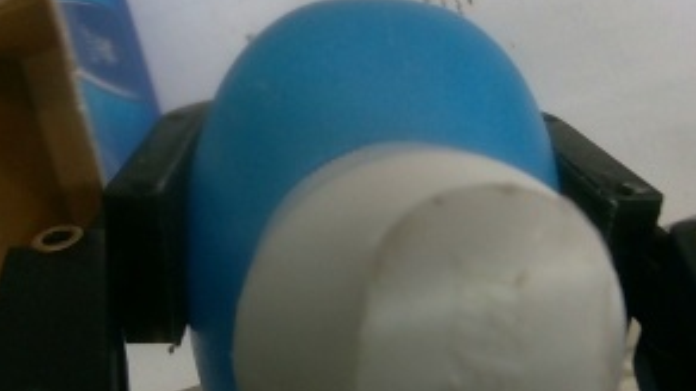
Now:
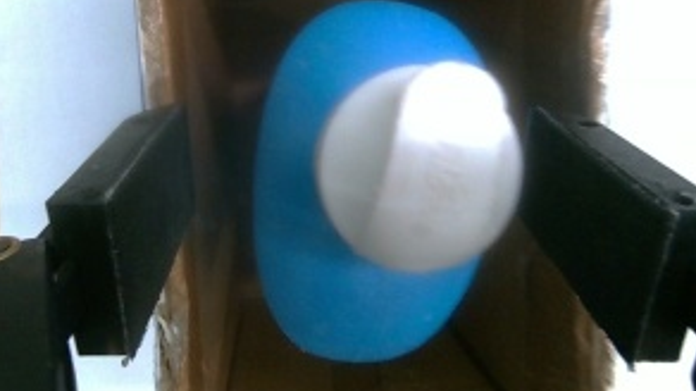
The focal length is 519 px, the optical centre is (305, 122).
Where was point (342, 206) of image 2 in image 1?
moved
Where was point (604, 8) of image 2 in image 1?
[70, 58]
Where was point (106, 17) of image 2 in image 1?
out of view
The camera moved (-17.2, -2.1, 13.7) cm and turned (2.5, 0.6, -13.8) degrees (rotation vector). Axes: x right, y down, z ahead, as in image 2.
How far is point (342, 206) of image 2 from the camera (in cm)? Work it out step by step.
In image 1: it moved, so can't triangulate
Depth by eye ≈ 8.1 cm
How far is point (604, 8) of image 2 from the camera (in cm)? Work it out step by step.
In image 1: (70, 58)
Lens distortion: small
With the camera's turn undone = (70, 58) rotated by (-2.5, -0.6, 13.8) degrees = (84, 26)
Disparity in x = 84 − 604 = -520 px
Pixels from centre = 84 − 305 = -221 px
Depth = (focal length × move right − pixels from centre × move ahead) / disparity = (519 × (-17.2) − (-221) × 13.7) / (-520) = (-8926.8 − (-3027.7)) / (-520) = -5899.1 / (-520) = 11.3 cm
